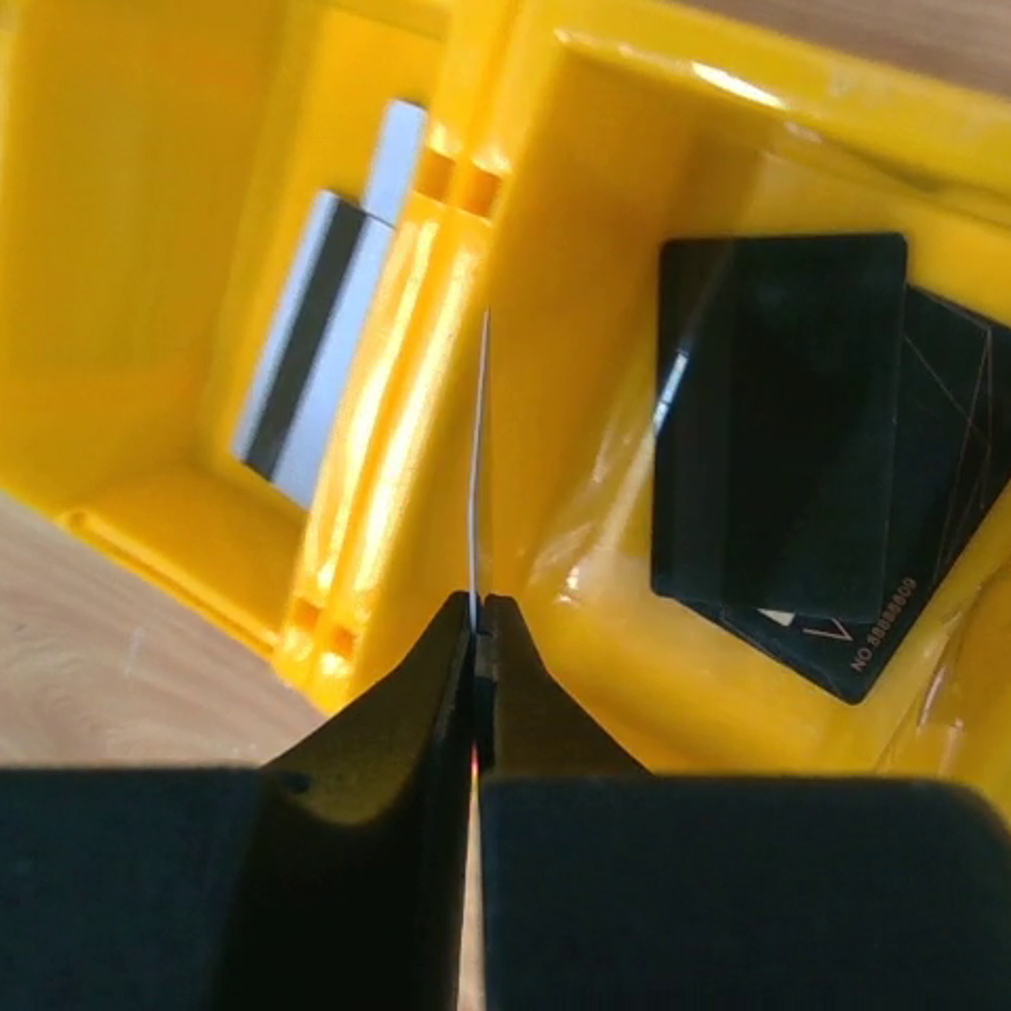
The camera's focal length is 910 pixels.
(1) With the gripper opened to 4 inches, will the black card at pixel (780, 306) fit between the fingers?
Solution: Yes
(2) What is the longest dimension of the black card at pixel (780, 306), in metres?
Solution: The longest side of the black card at pixel (780, 306) is approximately 0.084 metres.
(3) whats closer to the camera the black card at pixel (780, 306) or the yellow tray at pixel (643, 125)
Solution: Of the black card at pixel (780, 306) and the yellow tray at pixel (643, 125), nearest the camera position is the yellow tray.
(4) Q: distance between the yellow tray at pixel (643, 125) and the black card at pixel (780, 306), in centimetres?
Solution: Measured in 3D, the distance from the yellow tray at pixel (643, 125) to the black card at pixel (780, 306) is 5.4 centimetres.
